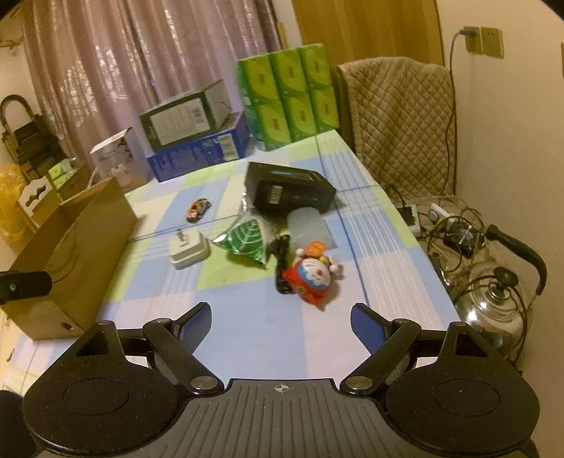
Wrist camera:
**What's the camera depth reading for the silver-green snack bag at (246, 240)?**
37.3 cm

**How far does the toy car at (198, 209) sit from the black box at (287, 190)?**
21.4 cm

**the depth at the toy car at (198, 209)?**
50.6 cm

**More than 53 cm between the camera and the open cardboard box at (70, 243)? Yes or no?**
no

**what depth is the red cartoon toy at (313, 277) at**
27.6 cm

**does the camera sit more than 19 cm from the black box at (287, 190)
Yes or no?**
yes

